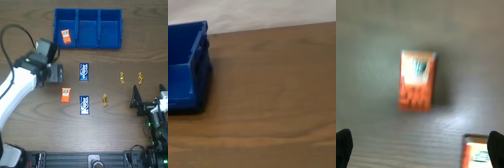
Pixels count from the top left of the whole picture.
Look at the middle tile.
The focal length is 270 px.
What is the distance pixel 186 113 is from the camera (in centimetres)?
38.6

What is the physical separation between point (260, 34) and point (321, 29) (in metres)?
0.12

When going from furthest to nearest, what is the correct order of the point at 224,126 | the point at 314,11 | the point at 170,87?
the point at 314,11 > the point at 170,87 > the point at 224,126

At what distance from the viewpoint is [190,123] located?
369 mm

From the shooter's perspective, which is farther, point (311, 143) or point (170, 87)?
point (170, 87)

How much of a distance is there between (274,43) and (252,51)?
51mm

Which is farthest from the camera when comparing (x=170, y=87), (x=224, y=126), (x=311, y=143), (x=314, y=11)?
(x=314, y=11)

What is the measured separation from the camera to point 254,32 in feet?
1.97

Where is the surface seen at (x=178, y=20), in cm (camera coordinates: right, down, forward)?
(-16.3, -14.1, 58.0)

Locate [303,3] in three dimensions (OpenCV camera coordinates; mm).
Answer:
(103, -165, 570)

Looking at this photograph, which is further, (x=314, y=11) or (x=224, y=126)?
(x=314, y=11)

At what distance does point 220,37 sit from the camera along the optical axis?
60.0 centimetres

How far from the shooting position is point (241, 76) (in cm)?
45.6

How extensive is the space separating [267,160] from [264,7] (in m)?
0.36

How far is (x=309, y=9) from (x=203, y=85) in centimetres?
30.4

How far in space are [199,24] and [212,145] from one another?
0.21 metres

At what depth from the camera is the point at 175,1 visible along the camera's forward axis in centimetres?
55.6

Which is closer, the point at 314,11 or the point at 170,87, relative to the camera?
the point at 170,87

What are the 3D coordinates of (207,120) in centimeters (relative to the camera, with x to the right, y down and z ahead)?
(-6.1, 5.0, 37.0)

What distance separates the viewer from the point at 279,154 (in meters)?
0.32

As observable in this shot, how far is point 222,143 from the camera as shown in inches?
13.20

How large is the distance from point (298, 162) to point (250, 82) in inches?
6.69

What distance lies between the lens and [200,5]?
56.2 cm
